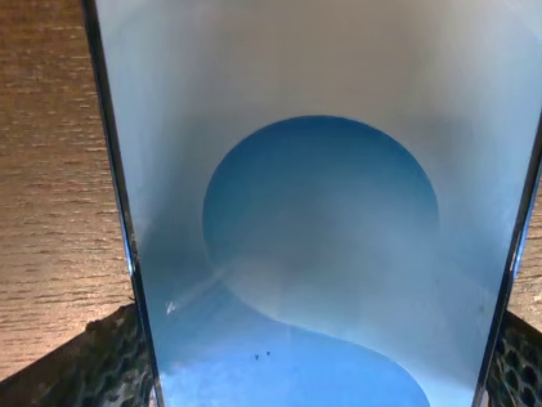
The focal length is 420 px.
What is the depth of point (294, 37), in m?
0.065
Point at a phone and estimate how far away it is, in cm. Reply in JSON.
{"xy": [331, 80], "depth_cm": 6.7}
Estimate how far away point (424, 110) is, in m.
0.068
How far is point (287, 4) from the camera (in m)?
0.063
